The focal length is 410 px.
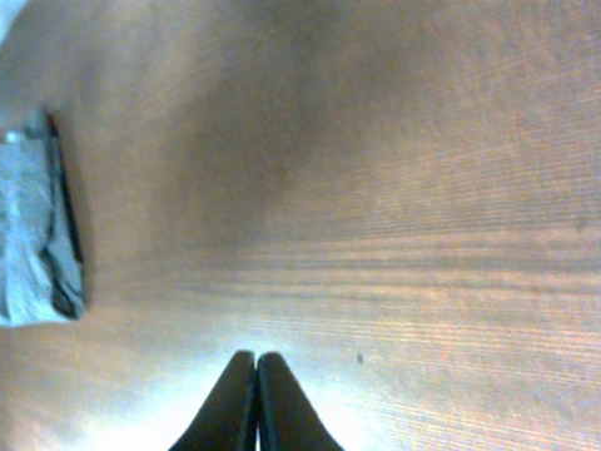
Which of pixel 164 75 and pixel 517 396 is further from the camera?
pixel 164 75

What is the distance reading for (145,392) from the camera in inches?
16.08

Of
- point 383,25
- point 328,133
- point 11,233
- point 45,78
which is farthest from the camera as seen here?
point 45,78

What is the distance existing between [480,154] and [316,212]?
3.94 inches

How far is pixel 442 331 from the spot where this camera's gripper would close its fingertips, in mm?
155

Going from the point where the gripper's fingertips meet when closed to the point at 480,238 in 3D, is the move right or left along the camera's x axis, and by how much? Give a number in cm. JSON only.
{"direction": "right", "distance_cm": 9.8}

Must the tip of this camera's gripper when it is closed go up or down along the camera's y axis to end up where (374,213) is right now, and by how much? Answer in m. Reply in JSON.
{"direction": "up", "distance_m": 0.041}

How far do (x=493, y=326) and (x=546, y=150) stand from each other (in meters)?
0.085

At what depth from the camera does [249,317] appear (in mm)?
308

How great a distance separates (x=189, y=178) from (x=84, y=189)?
0.660 ft

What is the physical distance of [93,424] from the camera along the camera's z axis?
0.494 meters

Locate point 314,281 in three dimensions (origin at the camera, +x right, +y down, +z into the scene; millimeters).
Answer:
(9, 37, 270)

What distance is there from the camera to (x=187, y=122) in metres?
0.334

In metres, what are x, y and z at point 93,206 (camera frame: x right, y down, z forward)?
(-0.240, -0.023, 0.448)

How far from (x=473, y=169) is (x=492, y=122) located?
0.023 metres

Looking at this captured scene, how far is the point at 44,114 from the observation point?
1.624 ft

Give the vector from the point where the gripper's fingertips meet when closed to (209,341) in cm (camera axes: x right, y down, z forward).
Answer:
(-6.7, 6.4, 24.5)

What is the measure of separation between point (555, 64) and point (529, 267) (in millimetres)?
89

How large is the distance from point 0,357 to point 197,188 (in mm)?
694

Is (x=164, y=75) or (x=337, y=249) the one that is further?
(x=164, y=75)

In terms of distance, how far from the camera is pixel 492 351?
20.9 cm

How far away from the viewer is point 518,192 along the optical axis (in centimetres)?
19.7

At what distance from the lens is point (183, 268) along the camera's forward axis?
1.160 ft

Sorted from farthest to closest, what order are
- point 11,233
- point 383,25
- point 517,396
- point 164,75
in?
point 11,233, point 164,75, point 383,25, point 517,396

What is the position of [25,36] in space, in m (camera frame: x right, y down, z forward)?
(-0.392, -0.270, 0.536)

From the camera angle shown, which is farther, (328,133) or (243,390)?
(328,133)

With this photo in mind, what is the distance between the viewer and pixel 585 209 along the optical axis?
0.184m
